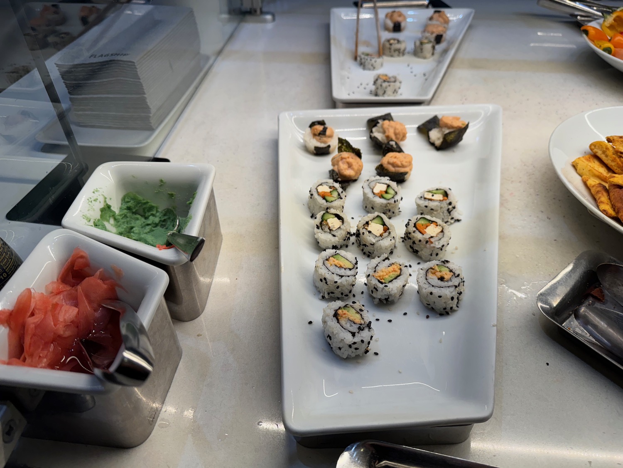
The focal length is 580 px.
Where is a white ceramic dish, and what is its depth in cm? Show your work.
Pixel: (408, 342)
Endpoints: (376, 429), (413, 107)
Span in the image = √((413 − 376)² + (429 − 107)²) = 324 px
Actual span ≈ 29.0 cm
Distance = focal length × actual span / span in the image = 580 × 29.0 / 324 = 51.9 cm
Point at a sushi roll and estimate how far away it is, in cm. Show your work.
Pixel: (347, 328)
Endpoints: (334, 300), (361, 355)
Span in the image = √((361 − 334)² + (355 − 300)²) = 61 px
Actual span ≈ 5.1 cm
Distance = focal length × actual span / span in the image = 580 × 5.1 / 61 = 48.5 cm
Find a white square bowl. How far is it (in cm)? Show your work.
Pixel: (148, 189)
Endpoints: (65, 214), (211, 189)
Span in the image = √((211 − 65)² + (214 − 189)²) = 148 px
Actual span ≈ 13.9 cm
Distance = focal length × actual span / span in the image = 580 × 13.9 / 148 = 54.5 cm
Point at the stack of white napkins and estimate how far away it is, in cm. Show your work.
Pixel: (132, 67)
Endpoints: (72, 108), (195, 23)
Span in the image = √((195 − 72)² + (108 − 23)²) = 150 px
Actual span ≈ 17.6 cm
Distance = focal length × actual span / span in the image = 580 × 17.6 / 150 = 68.1 cm
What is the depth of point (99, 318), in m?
0.446
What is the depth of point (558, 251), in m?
0.611
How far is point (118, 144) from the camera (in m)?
0.678
